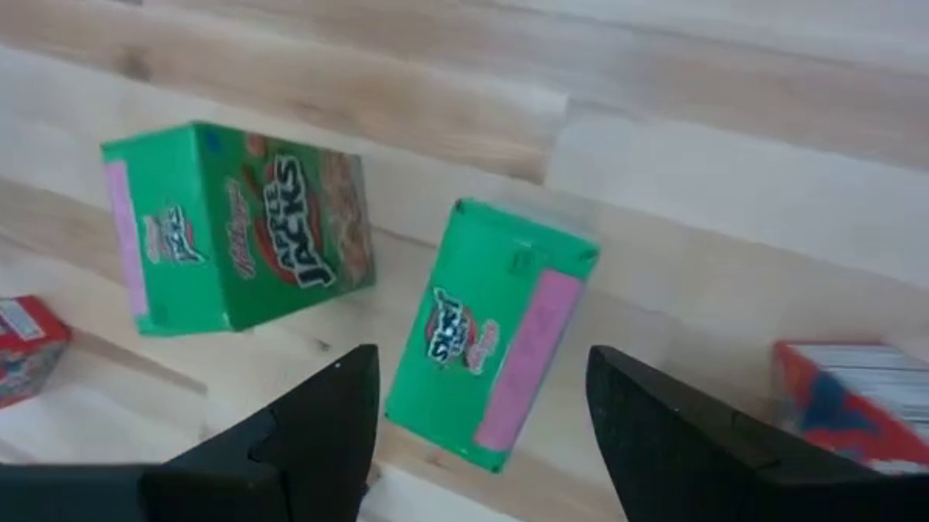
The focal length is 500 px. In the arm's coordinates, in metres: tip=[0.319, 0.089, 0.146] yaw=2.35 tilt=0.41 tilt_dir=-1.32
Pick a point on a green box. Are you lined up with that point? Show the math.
Green box: at (514, 265)
Where the gripper would land: (516, 334)
Error right in the picture ≈ -0.002 m
Error up in the picture ≈ 0.019 m
Picture right, in the arm's axes = (cos(yaw), sin(yaw)) = (cos(2.35), sin(2.35)) = (-0.703, 0.711)
Picture up, in the arm's axes = (-sin(yaw), cos(yaw)) = (-0.711, -0.703)
Move = error right × picture right + error up × picture up = -0.002 × (-0.703, 0.711) + 0.019 × (-0.711, -0.703) = (-0.012, -0.015) m
New position = tip + move = (0.319, 0.089) + (-0.012, -0.015) = (0.307, 0.074) m
Distance to move = √((-0.012)² + (-0.015)²) = 0.019 m
Lined up (within 0.02 m)? 0.019 < 0.02, so yes
